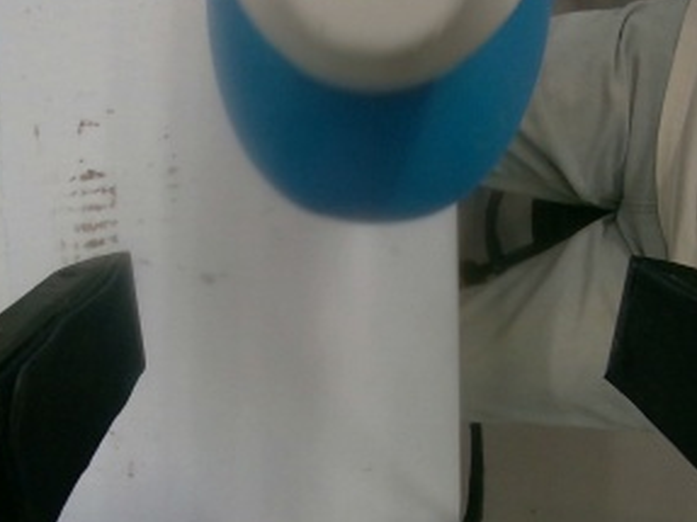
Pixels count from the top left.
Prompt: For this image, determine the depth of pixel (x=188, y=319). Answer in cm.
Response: Its depth is about 34.3 cm.

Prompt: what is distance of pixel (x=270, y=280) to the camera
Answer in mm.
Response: About 343 mm from the camera.

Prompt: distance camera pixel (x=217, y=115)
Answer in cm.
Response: Pixel (x=217, y=115) sits about 33.8 cm away.

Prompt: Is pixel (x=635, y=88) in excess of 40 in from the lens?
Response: no

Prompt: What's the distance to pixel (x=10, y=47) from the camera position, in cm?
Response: 33.3 cm from the camera.

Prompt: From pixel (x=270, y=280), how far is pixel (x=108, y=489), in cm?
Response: Roughly 18.0 cm.

